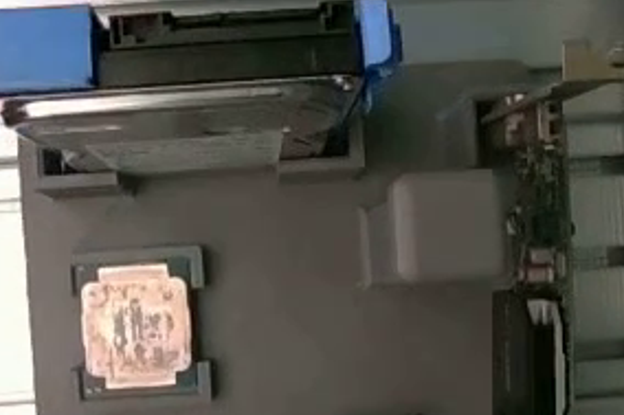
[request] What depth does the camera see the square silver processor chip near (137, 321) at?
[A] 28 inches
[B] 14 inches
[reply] [B] 14 inches
